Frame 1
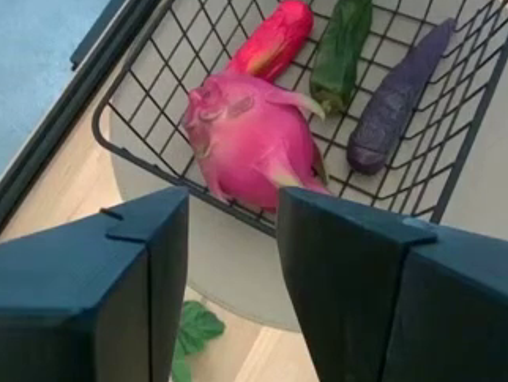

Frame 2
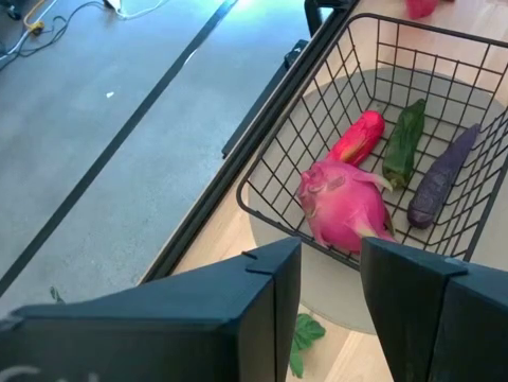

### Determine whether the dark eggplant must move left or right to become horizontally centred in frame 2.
left

